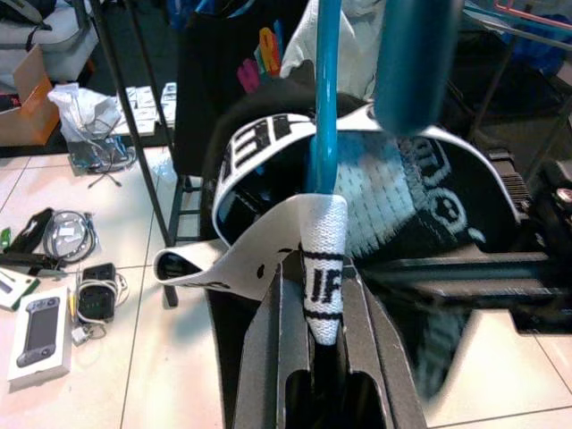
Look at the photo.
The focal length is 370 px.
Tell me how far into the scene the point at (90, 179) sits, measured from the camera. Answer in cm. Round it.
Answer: 136 cm
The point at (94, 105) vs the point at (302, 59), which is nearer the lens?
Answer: the point at (302, 59)
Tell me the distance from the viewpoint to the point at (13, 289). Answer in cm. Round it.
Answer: 100 cm
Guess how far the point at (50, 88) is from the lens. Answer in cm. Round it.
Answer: 147 cm
